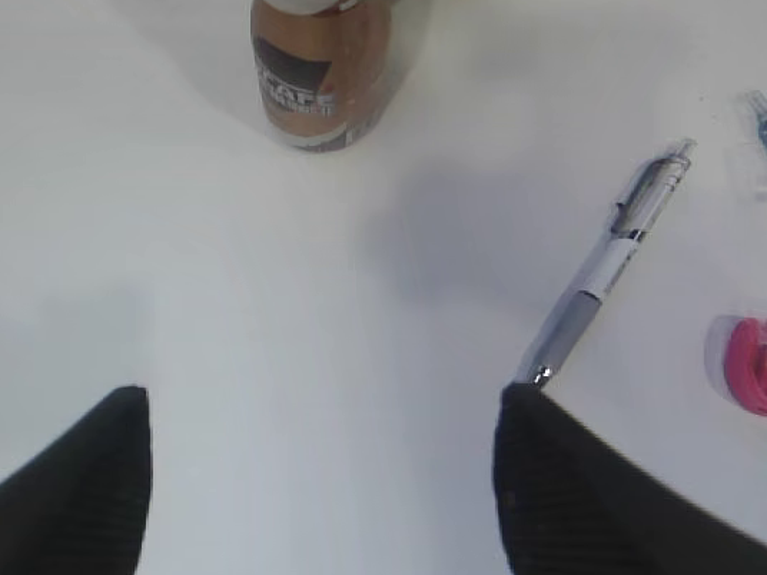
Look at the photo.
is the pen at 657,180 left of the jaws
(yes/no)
no
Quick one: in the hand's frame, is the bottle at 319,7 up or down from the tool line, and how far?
up by 2.5in
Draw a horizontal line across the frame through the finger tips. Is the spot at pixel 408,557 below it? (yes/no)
yes
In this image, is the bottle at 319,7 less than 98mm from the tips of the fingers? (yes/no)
no
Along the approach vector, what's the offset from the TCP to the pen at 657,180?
8.8in
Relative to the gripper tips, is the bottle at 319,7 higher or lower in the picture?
higher
